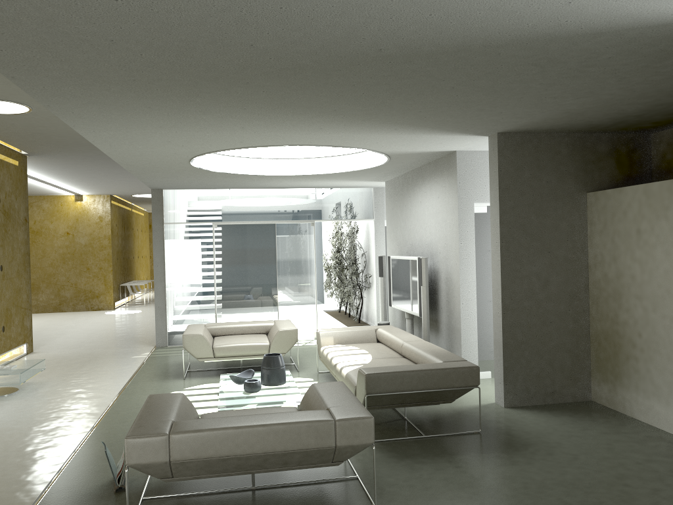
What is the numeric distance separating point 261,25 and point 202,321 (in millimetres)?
7911

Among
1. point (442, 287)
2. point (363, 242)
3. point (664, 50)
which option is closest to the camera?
point (664, 50)

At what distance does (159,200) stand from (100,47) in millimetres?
7162

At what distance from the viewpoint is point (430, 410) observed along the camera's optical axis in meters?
5.70

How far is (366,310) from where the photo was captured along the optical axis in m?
11.5

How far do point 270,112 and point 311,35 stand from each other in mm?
1684

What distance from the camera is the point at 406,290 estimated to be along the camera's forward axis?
8050 millimetres

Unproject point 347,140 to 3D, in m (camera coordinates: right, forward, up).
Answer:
(0.11, 5.90, 1.13)

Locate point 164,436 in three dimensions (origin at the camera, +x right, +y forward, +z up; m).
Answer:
(-0.99, 3.37, -1.06)

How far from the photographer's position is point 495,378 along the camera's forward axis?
5.89m

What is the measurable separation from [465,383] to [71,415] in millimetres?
3907

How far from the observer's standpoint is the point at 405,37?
3.02 meters

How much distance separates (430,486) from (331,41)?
2.89 meters

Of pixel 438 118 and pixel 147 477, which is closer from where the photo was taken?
pixel 147 477

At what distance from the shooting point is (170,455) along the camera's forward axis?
3379mm

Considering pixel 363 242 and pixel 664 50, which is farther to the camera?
pixel 363 242

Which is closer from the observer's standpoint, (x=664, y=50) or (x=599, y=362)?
(x=664, y=50)

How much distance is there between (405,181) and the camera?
8719 mm

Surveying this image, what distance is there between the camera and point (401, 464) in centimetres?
432

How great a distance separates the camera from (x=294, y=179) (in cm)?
918

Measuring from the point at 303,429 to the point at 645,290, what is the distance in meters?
3.37

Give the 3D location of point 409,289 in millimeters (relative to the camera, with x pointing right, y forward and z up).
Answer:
(994, 7902, -503)

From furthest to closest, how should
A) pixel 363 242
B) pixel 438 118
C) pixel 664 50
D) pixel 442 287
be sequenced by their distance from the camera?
1. pixel 363 242
2. pixel 442 287
3. pixel 438 118
4. pixel 664 50
